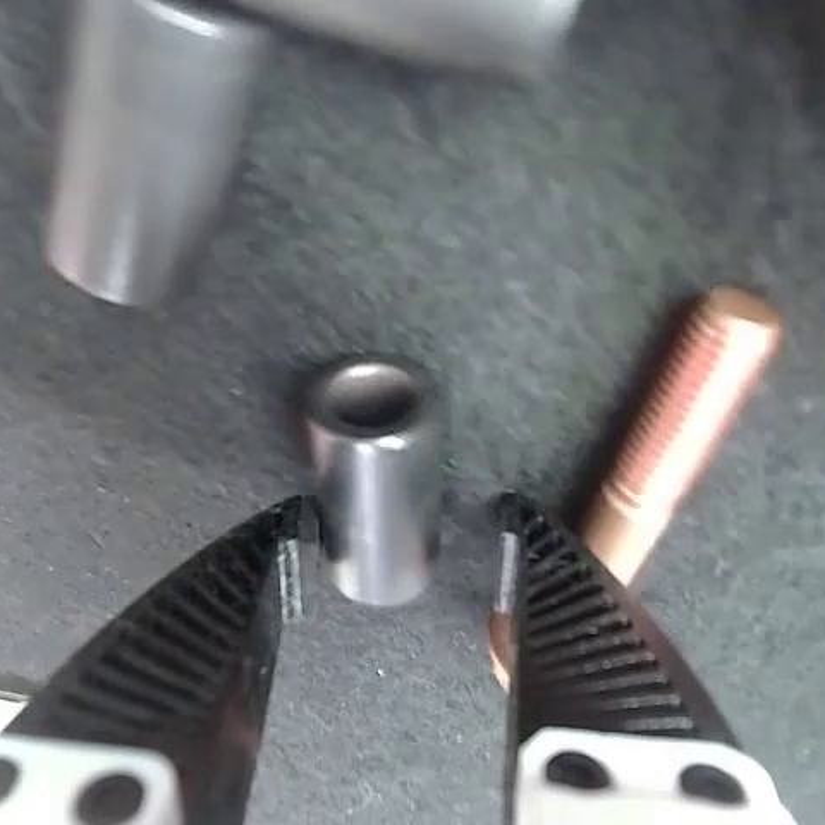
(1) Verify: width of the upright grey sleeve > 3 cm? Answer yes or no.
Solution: no
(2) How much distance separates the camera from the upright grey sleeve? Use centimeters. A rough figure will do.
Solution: 11 cm
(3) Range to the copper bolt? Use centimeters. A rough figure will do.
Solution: 11 cm
